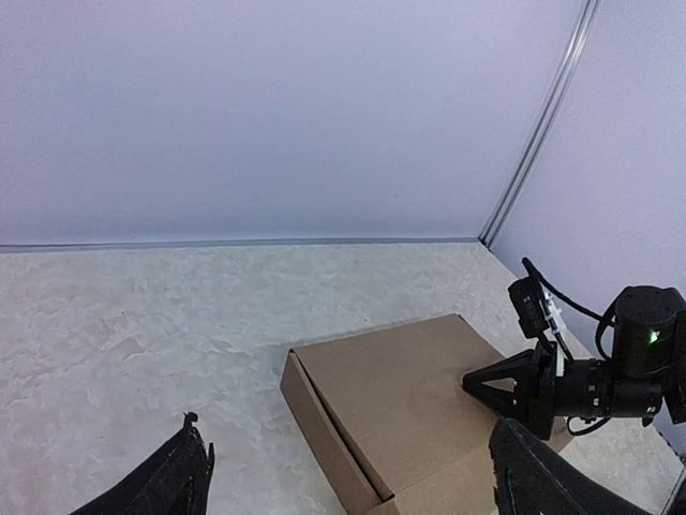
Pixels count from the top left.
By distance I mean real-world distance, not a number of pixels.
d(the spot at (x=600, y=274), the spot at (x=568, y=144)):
30 cm
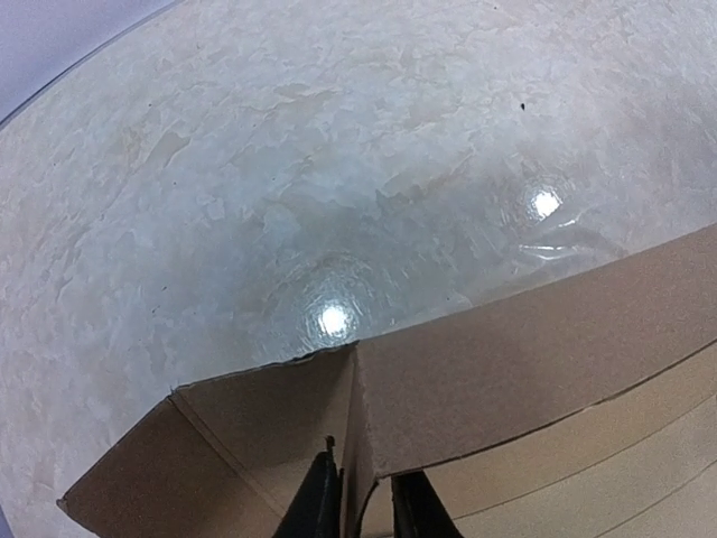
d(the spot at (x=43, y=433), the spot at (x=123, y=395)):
11 cm
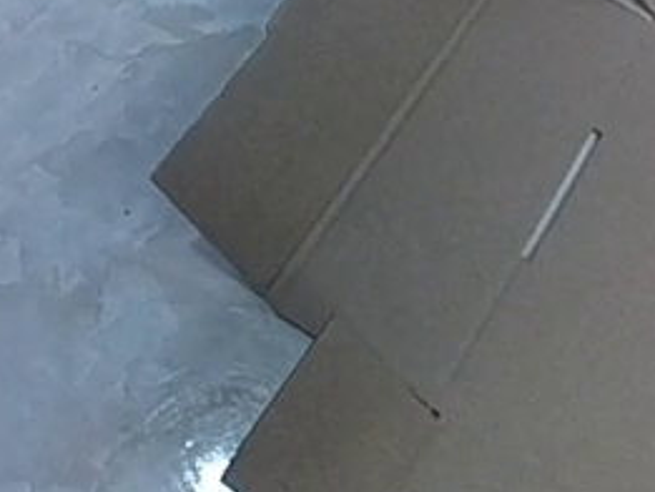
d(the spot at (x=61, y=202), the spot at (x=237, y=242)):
7 cm
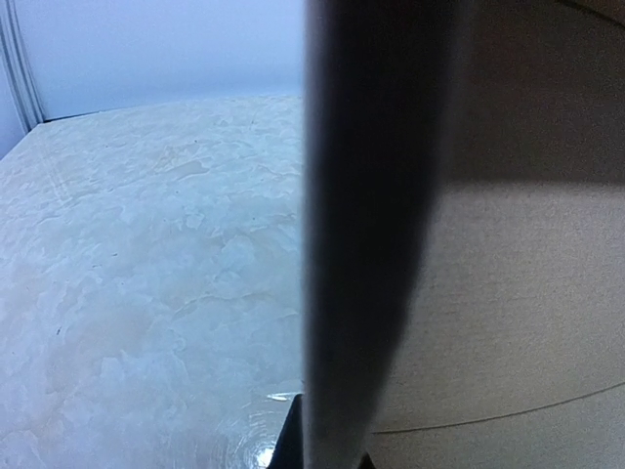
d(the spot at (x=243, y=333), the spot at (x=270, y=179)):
15 cm
